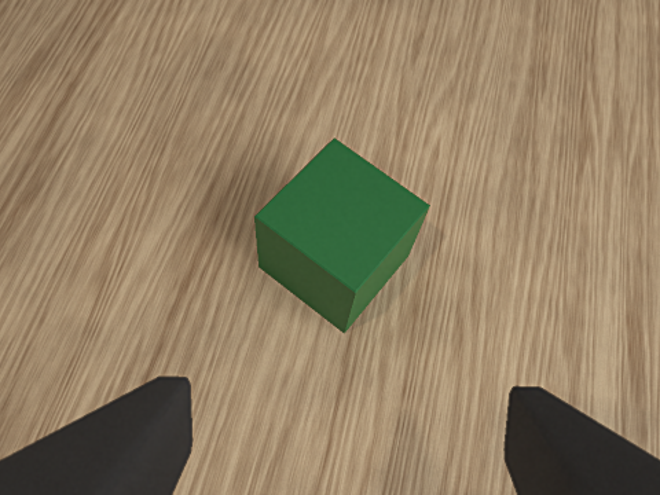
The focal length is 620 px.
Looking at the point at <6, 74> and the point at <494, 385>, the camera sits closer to the point at <494, 385>.
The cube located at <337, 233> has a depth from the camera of 270 millimeters.
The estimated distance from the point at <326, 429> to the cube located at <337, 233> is 93 millimeters.
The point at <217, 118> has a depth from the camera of 361 millimeters.
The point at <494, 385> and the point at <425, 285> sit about 62 millimeters from each other.
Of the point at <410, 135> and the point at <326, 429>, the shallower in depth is the point at <326, 429>.
